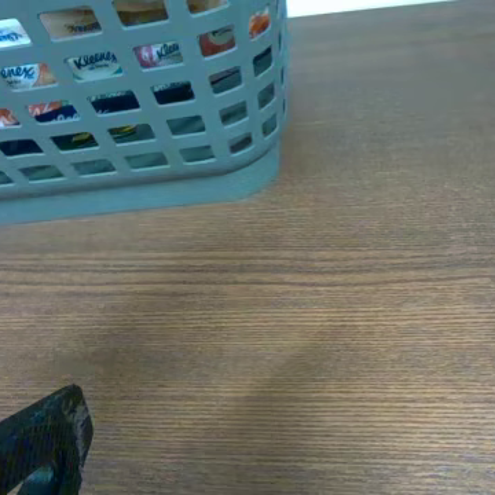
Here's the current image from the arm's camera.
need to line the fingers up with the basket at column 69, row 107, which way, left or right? left
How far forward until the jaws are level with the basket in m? 0.20
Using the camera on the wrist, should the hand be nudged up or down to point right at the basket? up
